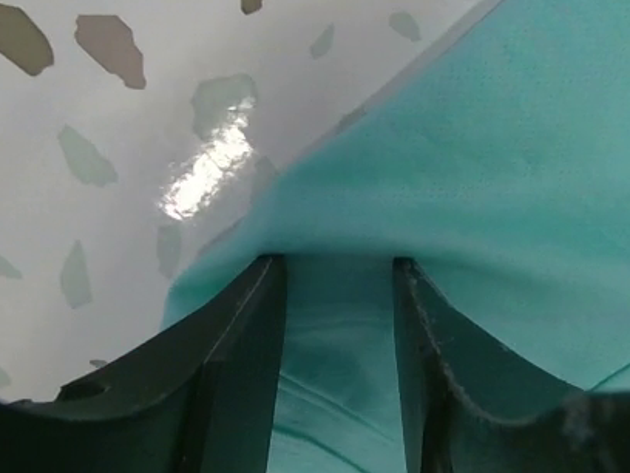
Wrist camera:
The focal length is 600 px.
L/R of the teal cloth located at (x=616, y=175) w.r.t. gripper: Right.
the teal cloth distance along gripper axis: 1.4 cm.
